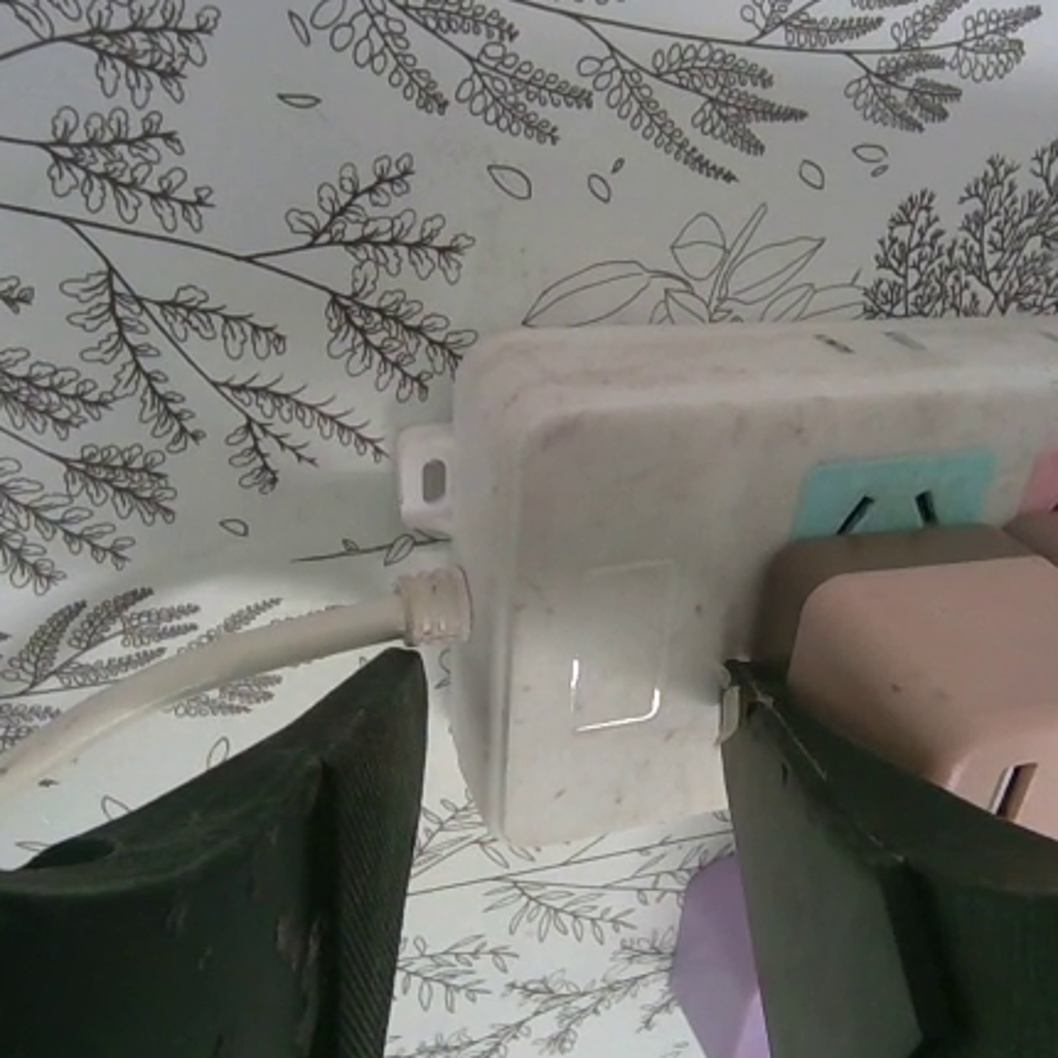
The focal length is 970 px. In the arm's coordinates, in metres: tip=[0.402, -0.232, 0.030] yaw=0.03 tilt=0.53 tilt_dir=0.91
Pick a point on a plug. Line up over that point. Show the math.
Plug: at (950, 650)
Where the gripper would land: (569, 674)
Error right in the image ≈ 0.035 m
Error up in the image ≈ 0.021 m
Image right, in the arm's axes = (cos(yaw), sin(yaw)) = (cos(0.03), sin(0.03)) = (1.000, 0.030)
Image up, in the arm's axes = (-sin(yaw), cos(yaw)) = (-0.030, 1.000)
Move = error right × image right + error up × image up = 0.035 × (1.000, 0.030) + 0.021 × (-0.030, 1.000) = (0.034, 0.022) m
New position = tip + move = (0.402, -0.232) + (0.034, 0.022) = (0.436, -0.210) m
Distance to move = √(0.034² + 0.022²) = 0.040 m
Lined up to begin with (within 0.02 m)? 0.040 ≥ 0.02, so no
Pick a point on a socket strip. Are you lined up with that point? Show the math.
Socket strip: at (623, 483)
Where the gripper would land: (569, 674)
Error right in the image ≈ 0.003 m
Error up in the image ≈ 0.036 m
Image right, in the arm's axes = (cos(yaw), sin(yaw)) = (cos(0.03), sin(0.03)) = (1.000, 0.030)
Image up, in the arm's axes = (-sin(yaw), cos(yaw)) = (-0.030, 1.000)
Move = error right × image right + error up × image up = 0.003 × (1.000, 0.030) + 0.036 × (-0.030, 1.000) = (0.002, 0.036) m
New position = tip + move = (0.402, -0.232) + (0.002, 0.036) = (0.404, -0.196) m
Distance to move = √(0.002² + 0.036²) = 0.036 m
Lined up (within 0.02 m)? 0.036 ≥ 0.02, so no
